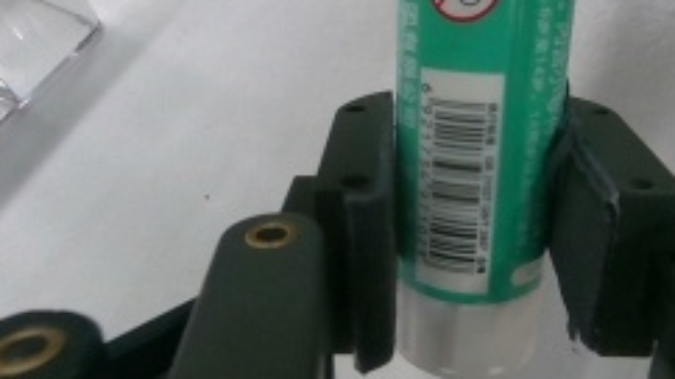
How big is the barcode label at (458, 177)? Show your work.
Actual size ≈ 3.4 cm
Edges: (454, 291), (463, 74)
Size in pixels = √((463 - 454)² + (291 - 74)²) = 217 px
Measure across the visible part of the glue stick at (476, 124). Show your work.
Actual size ≈ 2.5 cm
Edges: (397, 124), (556, 124)
Size in pixels = 556 - 397 = 159 px
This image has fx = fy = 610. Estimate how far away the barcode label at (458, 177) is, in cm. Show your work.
Distance = focal length · actual size / size in pixels = 610 · 3.4 / 217 = 9.6 cm
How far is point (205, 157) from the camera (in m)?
0.187
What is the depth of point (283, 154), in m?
0.187
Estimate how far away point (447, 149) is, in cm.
9.3
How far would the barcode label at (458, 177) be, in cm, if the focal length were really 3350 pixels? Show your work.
Distance = focal length · actual size / size in pixels = 3350 · 3.4 / 217 = 52.5 cm
